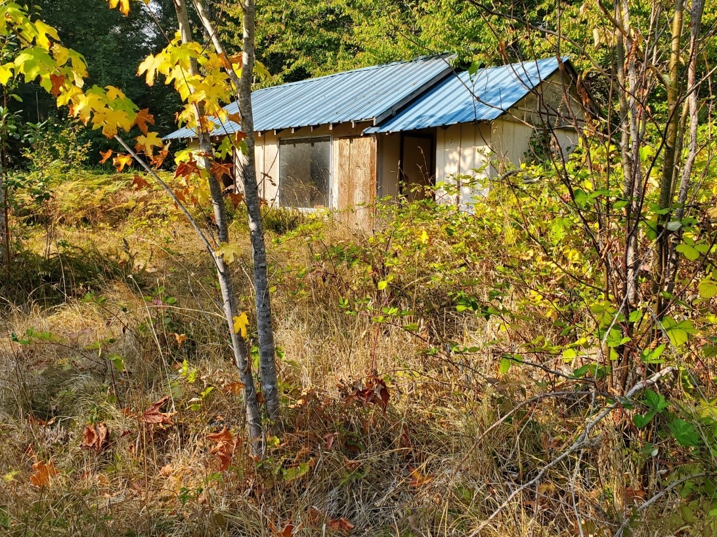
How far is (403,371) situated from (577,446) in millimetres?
1439

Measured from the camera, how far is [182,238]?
7986 millimetres

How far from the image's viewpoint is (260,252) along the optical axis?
2.60m

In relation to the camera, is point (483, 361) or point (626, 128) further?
point (483, 361)

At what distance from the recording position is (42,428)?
121 inches

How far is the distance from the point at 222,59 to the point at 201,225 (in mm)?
7435

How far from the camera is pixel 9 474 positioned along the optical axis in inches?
101

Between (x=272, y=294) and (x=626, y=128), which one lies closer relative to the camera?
(x=626, y=128)

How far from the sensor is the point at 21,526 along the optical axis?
2.23m

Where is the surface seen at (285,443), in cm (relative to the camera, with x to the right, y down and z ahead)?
(-37, 89, 272)

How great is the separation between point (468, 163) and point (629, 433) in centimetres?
740

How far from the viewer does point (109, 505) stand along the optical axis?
2377 mm

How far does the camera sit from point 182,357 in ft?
13.0

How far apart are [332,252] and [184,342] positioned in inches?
59.7

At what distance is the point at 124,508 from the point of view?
240 cm

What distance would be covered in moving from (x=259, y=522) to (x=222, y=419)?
85 cm

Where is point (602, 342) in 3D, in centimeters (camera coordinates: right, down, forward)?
(95, 29, 206)

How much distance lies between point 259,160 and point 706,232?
1182 centimetres

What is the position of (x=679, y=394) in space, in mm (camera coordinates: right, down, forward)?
(1409, 552, 2325)

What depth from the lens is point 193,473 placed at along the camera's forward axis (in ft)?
8.81

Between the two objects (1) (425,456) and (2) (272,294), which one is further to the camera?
(2) (272,294)

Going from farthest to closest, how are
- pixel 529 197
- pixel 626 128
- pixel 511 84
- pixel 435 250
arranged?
pixel 511 84 > pixel 435 250 > pixel 529 197 > pixel 626 128

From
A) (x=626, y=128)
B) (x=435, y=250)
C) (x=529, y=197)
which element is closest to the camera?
(x=626, y=128)
